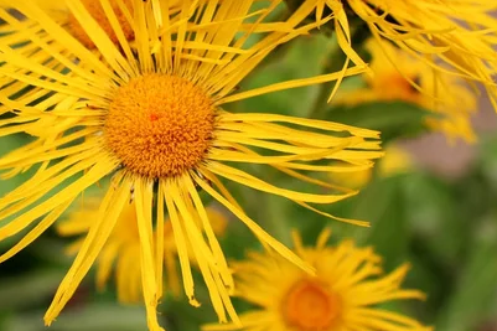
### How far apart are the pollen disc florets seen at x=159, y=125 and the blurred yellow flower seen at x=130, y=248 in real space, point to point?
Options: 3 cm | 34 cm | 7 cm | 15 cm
7 cm

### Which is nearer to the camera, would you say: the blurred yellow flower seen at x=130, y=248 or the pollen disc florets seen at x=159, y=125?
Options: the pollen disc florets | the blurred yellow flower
the pollen disc florets

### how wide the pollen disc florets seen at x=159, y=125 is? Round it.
2 cm

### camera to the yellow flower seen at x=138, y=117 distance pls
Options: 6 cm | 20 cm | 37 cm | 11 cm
20 cm

